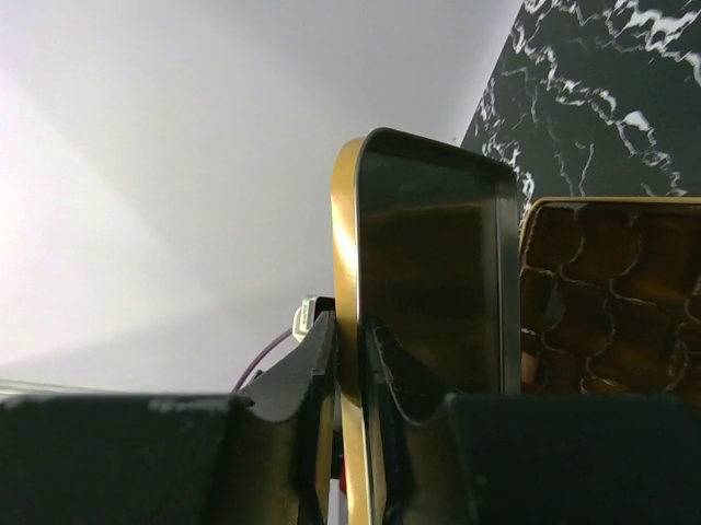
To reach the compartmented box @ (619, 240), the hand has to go right.
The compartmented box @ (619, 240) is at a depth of 21.8 cm.
